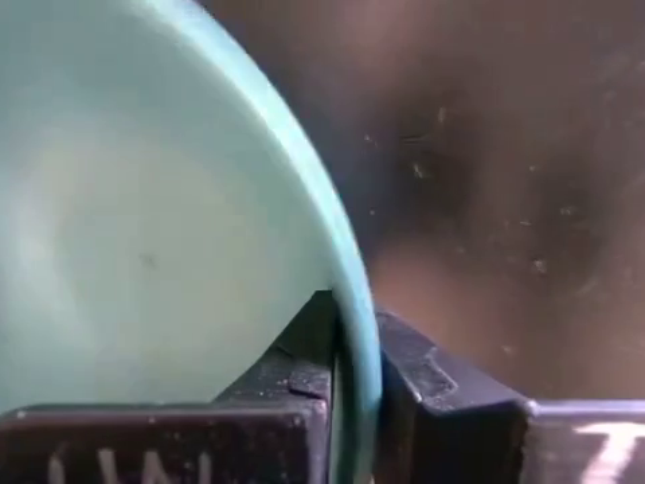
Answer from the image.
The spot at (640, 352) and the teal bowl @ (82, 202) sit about 0.167 m from each other.
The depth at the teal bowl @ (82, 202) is 0.124 m.
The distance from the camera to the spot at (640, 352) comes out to 0.127 m.
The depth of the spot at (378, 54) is 0.120 m.
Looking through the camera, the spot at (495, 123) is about 0.119 m away.
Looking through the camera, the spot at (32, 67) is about 0.110 m away.
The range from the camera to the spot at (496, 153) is 0.121 m.
